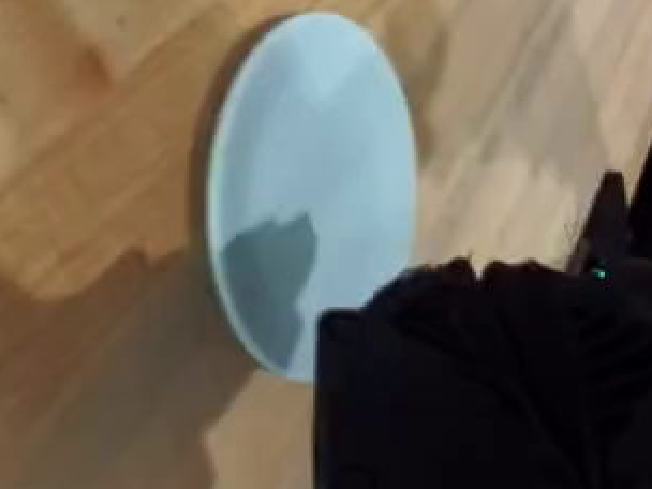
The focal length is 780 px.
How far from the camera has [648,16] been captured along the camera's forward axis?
0.626 metres

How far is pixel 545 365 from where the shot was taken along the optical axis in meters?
0.152

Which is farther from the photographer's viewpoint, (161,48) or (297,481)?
(297,481)

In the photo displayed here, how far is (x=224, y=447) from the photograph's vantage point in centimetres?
22.5

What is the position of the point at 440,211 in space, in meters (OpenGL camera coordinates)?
(0.049, 0.014, -0.335)

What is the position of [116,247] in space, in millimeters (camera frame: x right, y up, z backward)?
(-50, -1, -185)

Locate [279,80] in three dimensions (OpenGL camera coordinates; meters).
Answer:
(-0.013, 0.048, -0.226)

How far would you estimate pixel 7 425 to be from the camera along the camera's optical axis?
16.4 cm

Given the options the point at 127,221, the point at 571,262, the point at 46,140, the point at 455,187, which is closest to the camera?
the point at 46,140

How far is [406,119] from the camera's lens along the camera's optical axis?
11.18 inches

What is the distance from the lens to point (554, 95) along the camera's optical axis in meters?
0.449

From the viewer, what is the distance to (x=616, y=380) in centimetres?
15.2

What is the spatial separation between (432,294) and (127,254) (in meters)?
0.074

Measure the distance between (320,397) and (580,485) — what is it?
0.151 feet

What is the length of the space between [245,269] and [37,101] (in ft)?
0.250

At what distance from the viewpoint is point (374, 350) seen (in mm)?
152

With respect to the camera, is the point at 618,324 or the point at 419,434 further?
the point at 618,324

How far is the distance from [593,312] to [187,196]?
103mm

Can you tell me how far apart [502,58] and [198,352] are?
9.38 inches

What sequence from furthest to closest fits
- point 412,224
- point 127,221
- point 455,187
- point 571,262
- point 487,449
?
point 571,262, point 455,187, point 412,224, point 127,221, point 487,449

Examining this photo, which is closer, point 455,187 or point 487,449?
point 487,449

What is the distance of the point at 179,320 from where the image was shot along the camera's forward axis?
0.205m

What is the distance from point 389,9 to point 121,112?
0.136 metres
